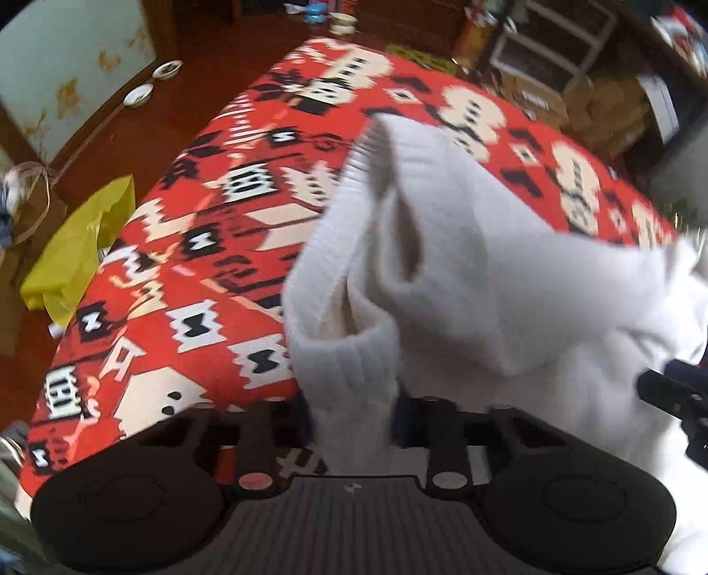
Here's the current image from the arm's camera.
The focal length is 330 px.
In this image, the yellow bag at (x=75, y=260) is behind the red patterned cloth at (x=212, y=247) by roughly 12 inches.
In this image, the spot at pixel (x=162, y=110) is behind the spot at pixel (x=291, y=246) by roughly 28 inches.
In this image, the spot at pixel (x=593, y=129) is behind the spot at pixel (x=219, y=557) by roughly 41 inches.
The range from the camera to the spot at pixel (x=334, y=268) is 6 inches.
